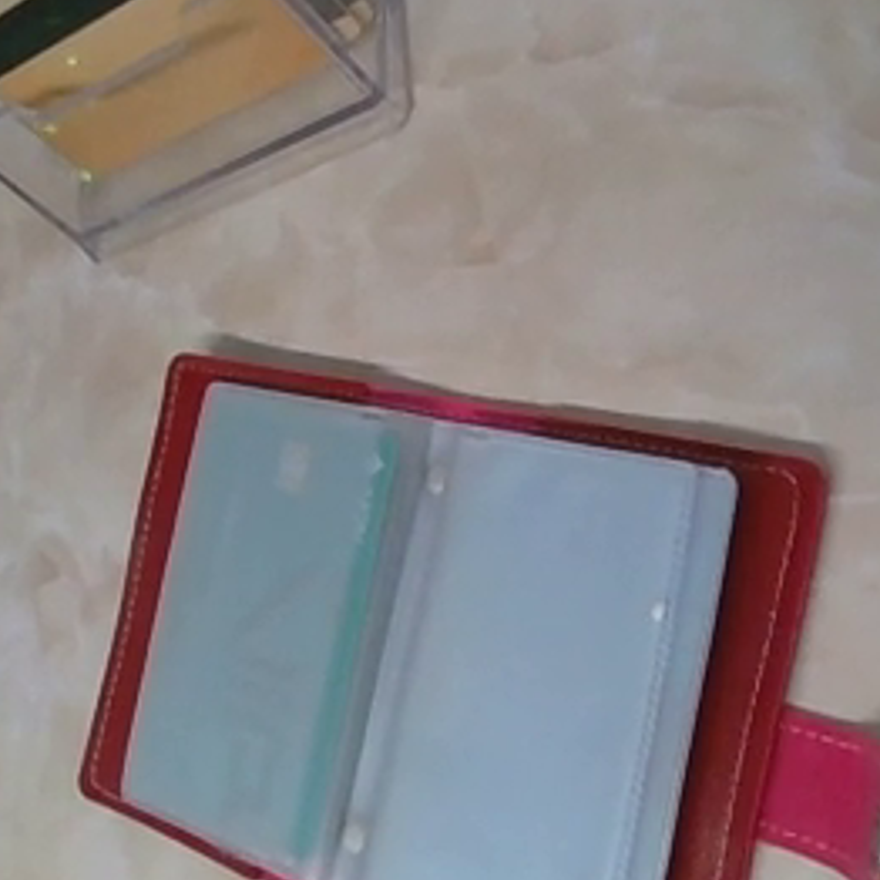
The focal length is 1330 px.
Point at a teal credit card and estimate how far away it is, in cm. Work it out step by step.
Position in the image: (260, 676)
Edge pixels: (224, 843), (314, 402)
Apparent size = sqrt((314 - 224)^2 + (843 - 402)^2) = 450 px
True size ≈ 9.3 cm
Depth = focal length * true size / apparent size = 1330 * 9.3 / 450 = 27.5 cm
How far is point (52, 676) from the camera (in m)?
0.324
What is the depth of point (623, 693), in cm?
22.4
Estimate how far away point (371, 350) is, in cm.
28.6
